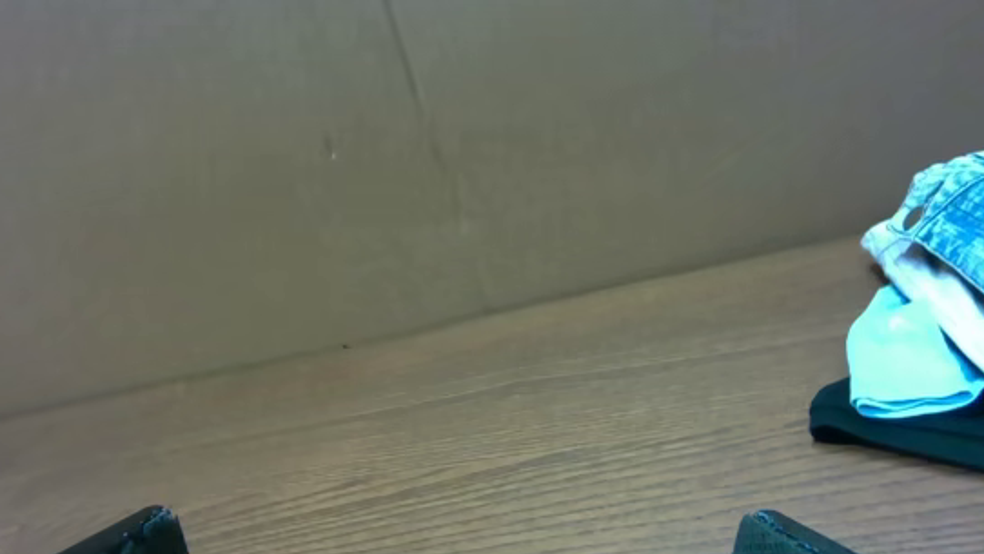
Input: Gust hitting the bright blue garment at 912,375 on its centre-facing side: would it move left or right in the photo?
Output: right
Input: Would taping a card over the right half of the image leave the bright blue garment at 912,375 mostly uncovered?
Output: no
